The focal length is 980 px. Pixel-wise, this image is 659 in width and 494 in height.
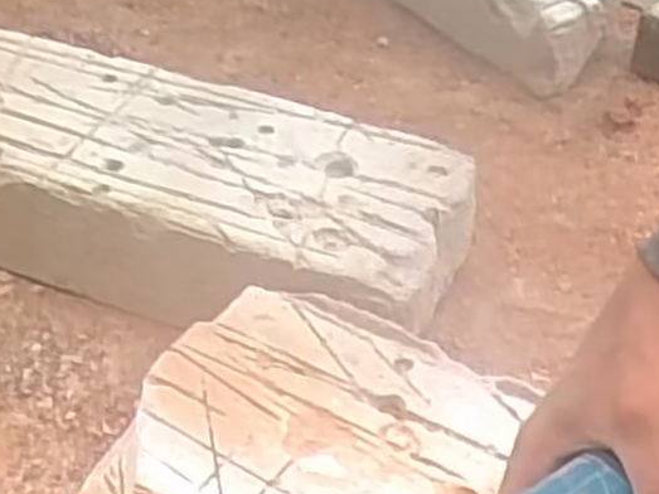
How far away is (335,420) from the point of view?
1.818 feet

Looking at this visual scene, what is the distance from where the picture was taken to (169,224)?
26.76 inches

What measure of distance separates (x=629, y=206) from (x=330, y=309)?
43.9 centimetres

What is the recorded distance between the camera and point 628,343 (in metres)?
0.387

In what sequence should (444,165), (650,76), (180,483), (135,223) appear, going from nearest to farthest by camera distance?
(180,483) → (135,223) → (444,165) → (650,76)

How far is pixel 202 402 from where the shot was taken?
0.556 metres

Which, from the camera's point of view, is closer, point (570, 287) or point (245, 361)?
point (245, 361)

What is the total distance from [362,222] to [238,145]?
13.5cm

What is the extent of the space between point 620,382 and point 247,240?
340 millimetres

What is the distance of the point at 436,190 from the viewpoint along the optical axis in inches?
29.08

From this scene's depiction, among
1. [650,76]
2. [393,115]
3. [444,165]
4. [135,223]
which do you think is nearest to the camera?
[135,223]

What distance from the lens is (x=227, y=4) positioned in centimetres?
128.4

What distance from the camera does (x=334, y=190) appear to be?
0.730 metres

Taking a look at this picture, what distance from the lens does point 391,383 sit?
0.578m

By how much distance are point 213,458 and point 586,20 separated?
0.743m

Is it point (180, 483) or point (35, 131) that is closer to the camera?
point (180, 483)

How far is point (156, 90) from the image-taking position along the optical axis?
0.827 metres

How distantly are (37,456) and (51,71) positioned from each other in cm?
34.9

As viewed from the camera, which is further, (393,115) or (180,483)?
(393,115)

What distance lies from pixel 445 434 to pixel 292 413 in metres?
0.086

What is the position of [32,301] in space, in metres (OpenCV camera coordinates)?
(-0.228, 0.042, 0.752)

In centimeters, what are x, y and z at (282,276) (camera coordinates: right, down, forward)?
(-3.1, 2.0, 66.1)

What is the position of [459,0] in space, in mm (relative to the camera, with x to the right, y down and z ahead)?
(149, -284, 1133)
